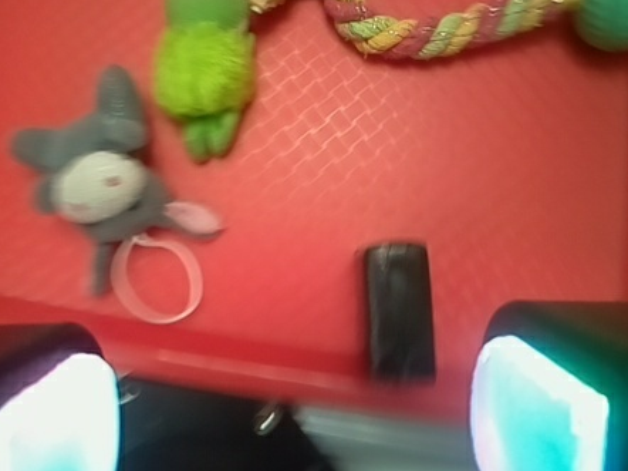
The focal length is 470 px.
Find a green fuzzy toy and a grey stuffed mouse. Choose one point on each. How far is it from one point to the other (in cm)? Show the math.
Green fuzzy toy: pixel (205, 51), depth ≈ 18.0 cm
Grey stuffed mouse: pixel (101, 189), depth ≈ 17.2 cm
Offset across the image ≈ 6.5 cm
Depth offset = 18.0 - 17.2 = 0.8 cm
Total distance = sqrt(offset across the image^2 + depth offset^2) = sqrt(6.5^2 + 0.8^2) = 6.5 cm
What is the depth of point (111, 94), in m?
0.19
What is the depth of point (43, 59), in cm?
22.3
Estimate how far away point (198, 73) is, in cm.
17.9
